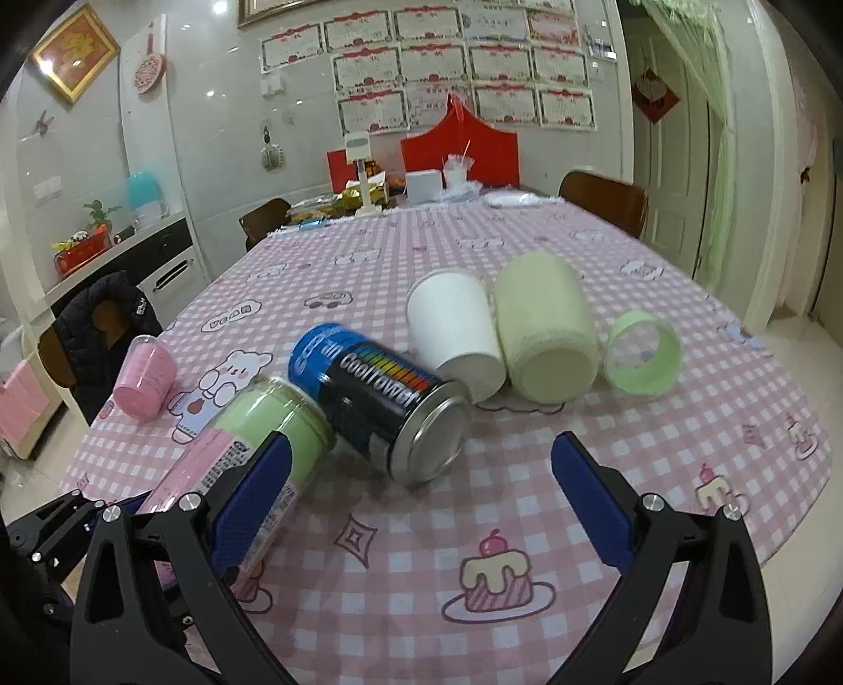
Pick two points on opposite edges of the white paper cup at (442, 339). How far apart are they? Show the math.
True size ≈ 5.9 cm
Endpoints: (411, 347), (495, 327)
Size in pixels = sqrt((495 - 411)^2 + (347 - 327)^2) = 86 px
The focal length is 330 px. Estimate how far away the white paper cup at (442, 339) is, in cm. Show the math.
Distance from the camera = focal length * true size / size in pixels = 330 * 5.9 / 86 = 22.6 cm
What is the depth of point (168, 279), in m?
1.08
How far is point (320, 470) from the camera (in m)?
0.19
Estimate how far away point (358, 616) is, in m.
0.12
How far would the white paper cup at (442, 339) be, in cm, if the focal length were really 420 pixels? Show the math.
Distance from the camera = focal length * true size / size in pixels = 420 * 5.9 / 86 = 28.8 cm
